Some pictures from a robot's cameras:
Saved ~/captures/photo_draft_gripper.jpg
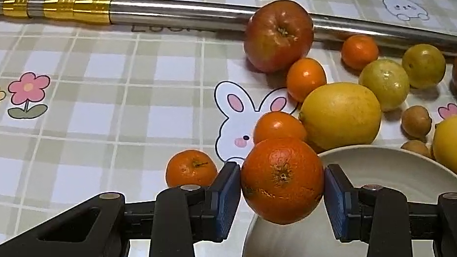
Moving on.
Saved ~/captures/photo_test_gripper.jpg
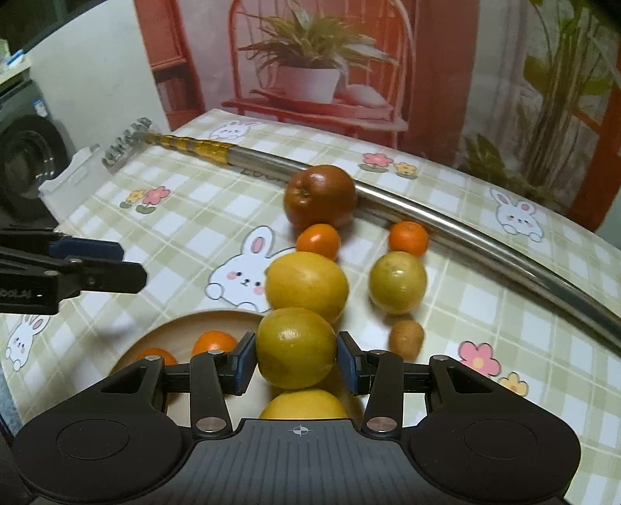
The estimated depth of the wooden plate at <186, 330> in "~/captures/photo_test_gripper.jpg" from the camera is 208 mm.
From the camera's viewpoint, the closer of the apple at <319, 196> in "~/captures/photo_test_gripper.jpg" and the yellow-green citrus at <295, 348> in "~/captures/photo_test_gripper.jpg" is the yellow-green citrus.
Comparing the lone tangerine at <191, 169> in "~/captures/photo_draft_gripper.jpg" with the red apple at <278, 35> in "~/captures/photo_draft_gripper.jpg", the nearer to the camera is the lone tangerine.
